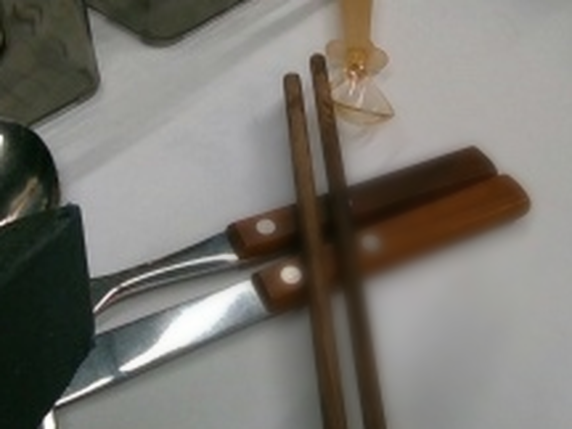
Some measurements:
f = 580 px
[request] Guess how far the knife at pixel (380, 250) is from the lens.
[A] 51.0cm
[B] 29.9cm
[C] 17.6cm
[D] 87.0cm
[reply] [C]
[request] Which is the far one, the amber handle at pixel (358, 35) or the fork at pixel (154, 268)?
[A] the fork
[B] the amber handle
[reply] [B]
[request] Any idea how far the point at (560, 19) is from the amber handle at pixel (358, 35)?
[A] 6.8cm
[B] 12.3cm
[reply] [B]
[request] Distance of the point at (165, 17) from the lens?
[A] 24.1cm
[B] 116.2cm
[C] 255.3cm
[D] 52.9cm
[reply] [A]
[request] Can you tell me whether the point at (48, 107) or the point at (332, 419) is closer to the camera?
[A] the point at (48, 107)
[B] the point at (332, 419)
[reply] [B]
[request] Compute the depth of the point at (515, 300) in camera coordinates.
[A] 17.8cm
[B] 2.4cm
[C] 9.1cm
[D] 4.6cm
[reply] [A]
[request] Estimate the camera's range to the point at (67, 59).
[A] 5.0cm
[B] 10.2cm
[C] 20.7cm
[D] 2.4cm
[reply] [C]
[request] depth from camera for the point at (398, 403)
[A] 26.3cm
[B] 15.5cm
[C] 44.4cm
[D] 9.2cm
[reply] [B]
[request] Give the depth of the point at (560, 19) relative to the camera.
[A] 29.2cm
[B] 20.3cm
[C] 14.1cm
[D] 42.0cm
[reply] [A]
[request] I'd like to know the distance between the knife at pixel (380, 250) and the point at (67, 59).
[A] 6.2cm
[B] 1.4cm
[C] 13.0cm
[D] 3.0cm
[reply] [C]
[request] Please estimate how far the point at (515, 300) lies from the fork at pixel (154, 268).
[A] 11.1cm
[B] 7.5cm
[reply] [A]
